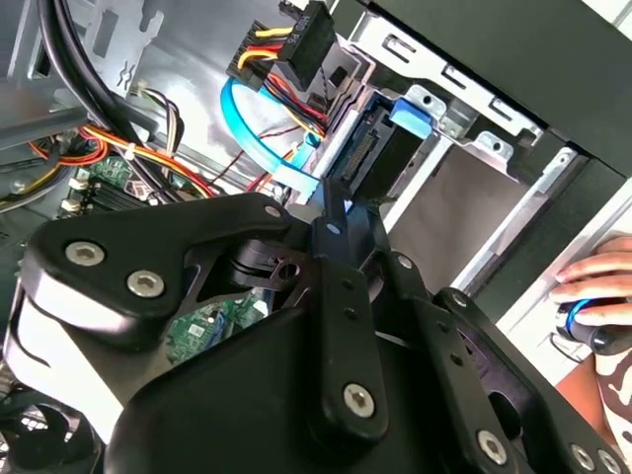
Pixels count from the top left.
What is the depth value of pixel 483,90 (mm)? 142
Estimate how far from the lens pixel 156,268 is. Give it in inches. 3.0
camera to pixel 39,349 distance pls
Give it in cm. 7.4
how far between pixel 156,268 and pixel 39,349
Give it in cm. 2.7
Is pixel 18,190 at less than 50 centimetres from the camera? yes
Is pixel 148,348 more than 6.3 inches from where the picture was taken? no
